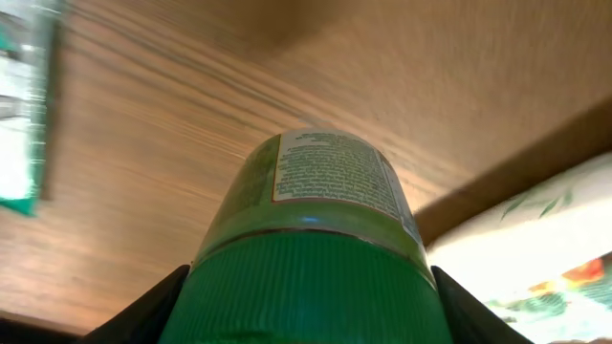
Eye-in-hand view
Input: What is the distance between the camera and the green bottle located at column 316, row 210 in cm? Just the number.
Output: 7.1
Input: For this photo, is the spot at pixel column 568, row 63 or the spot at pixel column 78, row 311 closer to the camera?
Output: spot at pixel column 568, row 63
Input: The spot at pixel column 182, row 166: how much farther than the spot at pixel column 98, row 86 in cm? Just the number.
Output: 2.9
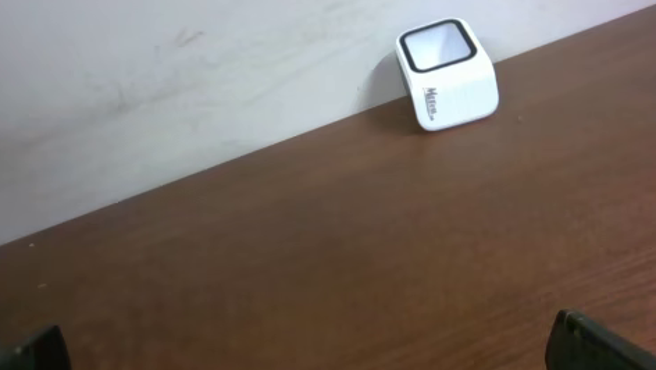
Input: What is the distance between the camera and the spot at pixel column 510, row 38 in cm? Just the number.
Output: 62.9
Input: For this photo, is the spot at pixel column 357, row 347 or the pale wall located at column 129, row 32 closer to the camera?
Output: spot at pixel column 357, row 347
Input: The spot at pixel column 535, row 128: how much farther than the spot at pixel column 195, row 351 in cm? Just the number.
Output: 12.4
